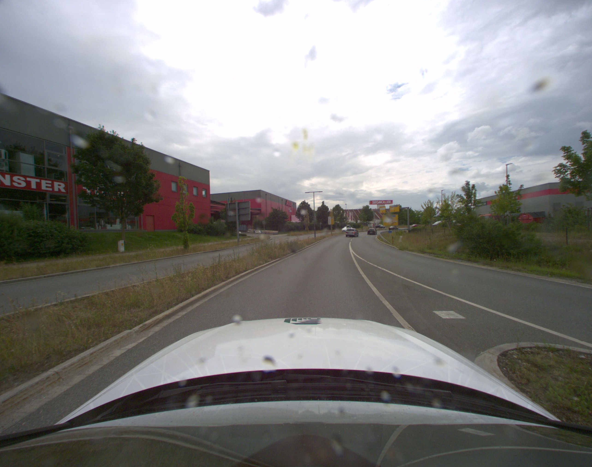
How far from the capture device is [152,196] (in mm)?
21480

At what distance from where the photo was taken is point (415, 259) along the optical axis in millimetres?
13966

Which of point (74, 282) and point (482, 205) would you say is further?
point (482, 205)

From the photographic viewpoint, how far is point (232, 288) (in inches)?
252

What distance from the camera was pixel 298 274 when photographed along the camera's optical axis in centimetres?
844

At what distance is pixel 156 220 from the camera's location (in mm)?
30601

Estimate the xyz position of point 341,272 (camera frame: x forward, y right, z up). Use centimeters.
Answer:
(889, 180, -152)

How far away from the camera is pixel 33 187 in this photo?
1937 cm

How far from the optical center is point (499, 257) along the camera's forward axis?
45.8 ft

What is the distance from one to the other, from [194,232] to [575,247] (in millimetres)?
35082

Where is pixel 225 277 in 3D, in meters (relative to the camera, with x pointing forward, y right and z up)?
(7.64, -2.38, -1.49)

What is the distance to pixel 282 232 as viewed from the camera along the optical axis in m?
56.7

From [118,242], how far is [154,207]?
35.3 ft

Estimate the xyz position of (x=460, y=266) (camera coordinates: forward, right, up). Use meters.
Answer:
(10.94, 8.15, -1.61)

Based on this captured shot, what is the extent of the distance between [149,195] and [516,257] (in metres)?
27.6

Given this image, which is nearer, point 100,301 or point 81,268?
point 100,301

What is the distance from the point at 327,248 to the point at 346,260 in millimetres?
8067

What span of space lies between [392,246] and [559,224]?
1283 cm

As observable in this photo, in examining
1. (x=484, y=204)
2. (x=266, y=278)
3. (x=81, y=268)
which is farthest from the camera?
(x=484, y=204)

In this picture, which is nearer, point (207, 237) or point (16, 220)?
point (16, 220)

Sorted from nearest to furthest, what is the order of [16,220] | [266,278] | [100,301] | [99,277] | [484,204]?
[100,301] → [266,278] → [99,277] → [16,220] → [484,204]

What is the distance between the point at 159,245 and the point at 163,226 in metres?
10.5

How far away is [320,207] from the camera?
76763mm
